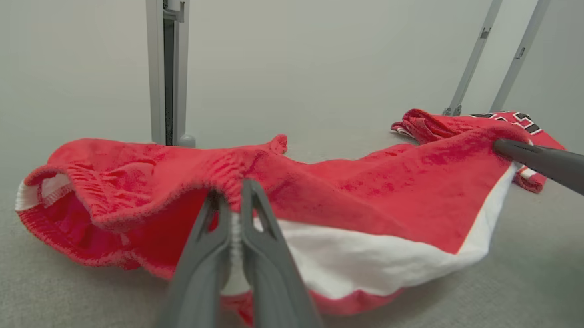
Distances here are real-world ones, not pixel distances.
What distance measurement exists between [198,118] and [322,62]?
0.345 meters

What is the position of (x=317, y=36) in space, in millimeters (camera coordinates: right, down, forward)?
(56, -299, 800)

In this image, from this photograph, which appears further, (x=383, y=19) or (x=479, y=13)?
(x=479, y=13)

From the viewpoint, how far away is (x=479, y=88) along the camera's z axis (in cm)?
128.2

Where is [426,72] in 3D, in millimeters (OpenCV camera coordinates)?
(417, -287, 1115)

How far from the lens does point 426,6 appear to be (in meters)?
0.970

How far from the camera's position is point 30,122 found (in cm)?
50.8

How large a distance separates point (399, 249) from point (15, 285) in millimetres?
230

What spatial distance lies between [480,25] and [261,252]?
1330 mm

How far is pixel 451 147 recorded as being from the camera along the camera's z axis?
293 mm

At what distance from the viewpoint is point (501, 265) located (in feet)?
0.885

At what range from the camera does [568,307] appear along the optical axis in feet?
0.806

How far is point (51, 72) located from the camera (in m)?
0.500

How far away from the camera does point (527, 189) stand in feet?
1.317

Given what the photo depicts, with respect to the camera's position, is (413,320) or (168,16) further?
(168,16)

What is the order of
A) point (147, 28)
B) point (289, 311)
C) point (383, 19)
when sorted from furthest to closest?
point (383, 19), point (147, 28), point (289, 311)

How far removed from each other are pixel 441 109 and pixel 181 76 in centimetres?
97.5

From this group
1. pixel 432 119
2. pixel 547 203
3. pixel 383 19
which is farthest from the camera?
pixel 383 19

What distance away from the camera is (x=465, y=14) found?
3.579 ft

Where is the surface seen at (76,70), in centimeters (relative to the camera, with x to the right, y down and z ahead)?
(-37.5, -16.6, 52.4)

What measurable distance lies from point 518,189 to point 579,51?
97.8cm

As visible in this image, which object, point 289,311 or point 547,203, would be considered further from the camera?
point 547,203

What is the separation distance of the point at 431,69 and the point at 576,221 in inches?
33.71
